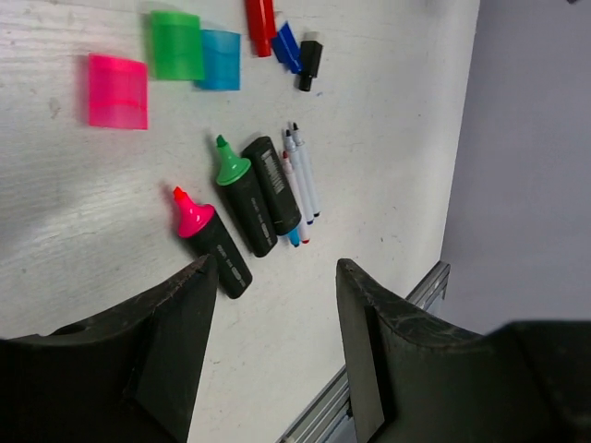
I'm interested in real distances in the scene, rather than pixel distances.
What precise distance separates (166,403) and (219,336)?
0.187 metres

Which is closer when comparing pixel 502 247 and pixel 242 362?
pixel 242 362

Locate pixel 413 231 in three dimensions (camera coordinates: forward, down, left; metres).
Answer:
(0.557, 0.009, -0.192)

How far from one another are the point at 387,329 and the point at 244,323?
231 millimetres

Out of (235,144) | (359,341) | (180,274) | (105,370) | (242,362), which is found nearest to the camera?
(105,370)

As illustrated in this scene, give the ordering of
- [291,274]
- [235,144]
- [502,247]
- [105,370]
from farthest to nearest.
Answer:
[502,247], [291,274], [235,144], [105,370]

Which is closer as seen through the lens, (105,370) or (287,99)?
(105,370)

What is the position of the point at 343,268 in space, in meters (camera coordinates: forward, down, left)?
(0.130, 0.015, -0.020)

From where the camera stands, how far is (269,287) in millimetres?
306

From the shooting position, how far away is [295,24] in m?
0.252

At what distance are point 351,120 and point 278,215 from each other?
0.438 feet

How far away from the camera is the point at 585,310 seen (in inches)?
25.01

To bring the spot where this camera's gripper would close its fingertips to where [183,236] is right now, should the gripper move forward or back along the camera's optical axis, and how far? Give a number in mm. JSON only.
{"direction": "forward", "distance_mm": 62}

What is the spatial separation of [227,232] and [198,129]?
6.7 centimetres

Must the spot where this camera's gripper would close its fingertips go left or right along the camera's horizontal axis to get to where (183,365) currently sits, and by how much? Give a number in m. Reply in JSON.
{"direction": "left", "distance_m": 0.025}

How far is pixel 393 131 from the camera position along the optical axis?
41.6 centimetres

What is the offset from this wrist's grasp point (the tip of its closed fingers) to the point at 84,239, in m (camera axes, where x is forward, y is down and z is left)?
(0.028, -0.010, 0.095)

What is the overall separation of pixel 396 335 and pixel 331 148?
27.2 centimetres

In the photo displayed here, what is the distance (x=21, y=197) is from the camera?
0.500ft

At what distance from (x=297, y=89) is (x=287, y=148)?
44mm

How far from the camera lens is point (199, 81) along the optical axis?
0.652ft

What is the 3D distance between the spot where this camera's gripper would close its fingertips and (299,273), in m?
0.191

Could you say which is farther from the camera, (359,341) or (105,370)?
(359,341)

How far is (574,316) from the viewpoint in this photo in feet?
2.131

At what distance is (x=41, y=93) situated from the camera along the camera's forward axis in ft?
0.487

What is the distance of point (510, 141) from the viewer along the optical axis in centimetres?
60.8

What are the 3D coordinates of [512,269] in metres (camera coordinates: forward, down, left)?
(0.687, 0.084, -0.429)
